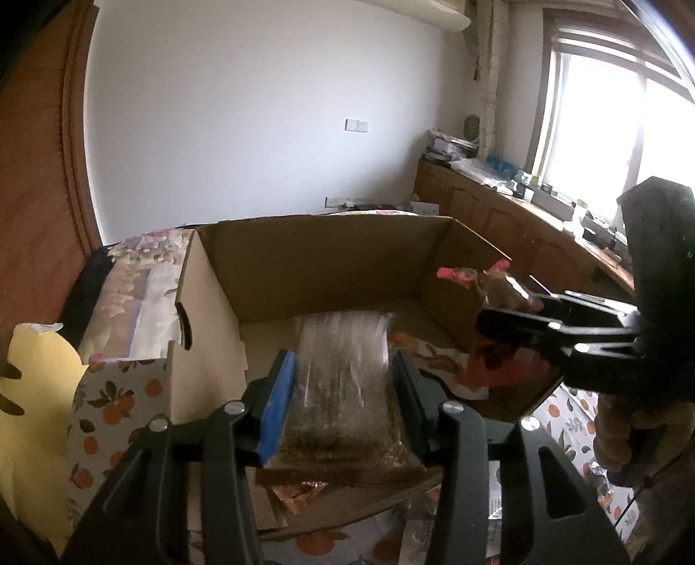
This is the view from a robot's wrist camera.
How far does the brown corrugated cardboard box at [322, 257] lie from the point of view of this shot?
11.1 in.

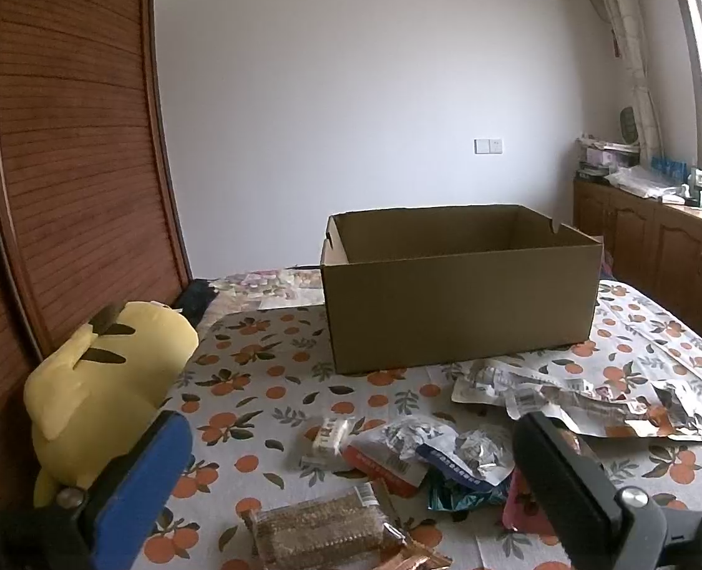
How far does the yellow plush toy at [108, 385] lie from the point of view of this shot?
20.1 in.

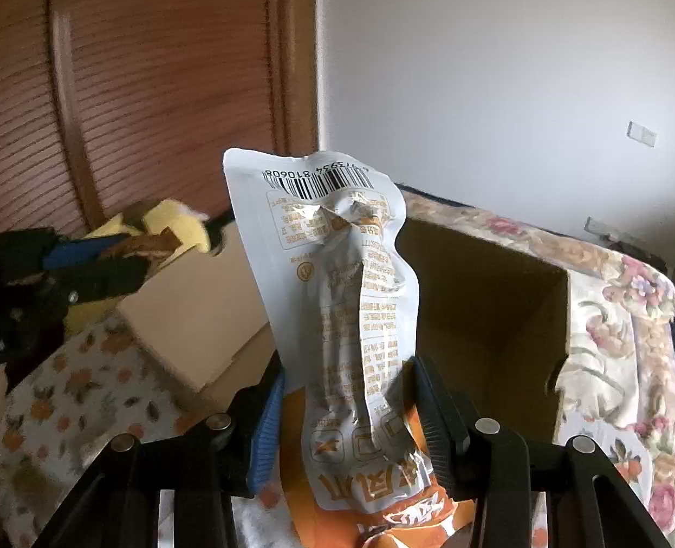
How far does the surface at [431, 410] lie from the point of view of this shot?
3.4 in.

